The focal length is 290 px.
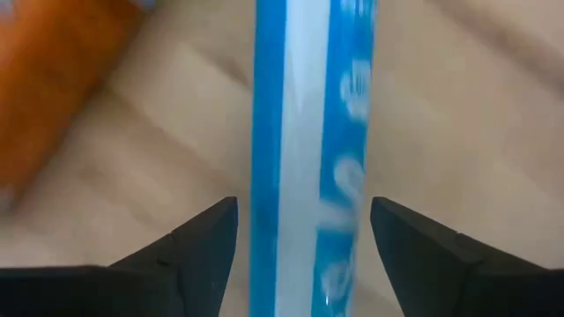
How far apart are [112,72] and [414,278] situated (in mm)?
161

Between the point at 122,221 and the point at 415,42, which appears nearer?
the point at 415,42

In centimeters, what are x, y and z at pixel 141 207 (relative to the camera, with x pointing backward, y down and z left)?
(-15.5, 2.6, 7.5)

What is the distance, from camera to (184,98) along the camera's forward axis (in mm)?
146

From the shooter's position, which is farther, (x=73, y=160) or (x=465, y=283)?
(x=73, y=160)

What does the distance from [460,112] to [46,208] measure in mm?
225

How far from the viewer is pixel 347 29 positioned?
92mm

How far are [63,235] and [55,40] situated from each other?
0.108 metres

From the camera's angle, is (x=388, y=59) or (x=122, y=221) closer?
(x=388, y=59)

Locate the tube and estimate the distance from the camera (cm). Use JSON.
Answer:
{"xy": [307, 158], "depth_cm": 9.5}

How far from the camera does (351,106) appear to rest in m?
0.095

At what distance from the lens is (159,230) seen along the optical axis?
0.156 meters

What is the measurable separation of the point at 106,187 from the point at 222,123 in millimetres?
74

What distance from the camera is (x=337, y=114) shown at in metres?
0.094

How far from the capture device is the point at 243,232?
0.153 metres

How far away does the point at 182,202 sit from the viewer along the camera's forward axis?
15.3 cm

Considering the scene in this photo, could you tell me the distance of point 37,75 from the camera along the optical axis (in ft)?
0.369

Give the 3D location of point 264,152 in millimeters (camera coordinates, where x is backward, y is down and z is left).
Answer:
(-97, -2, 5)
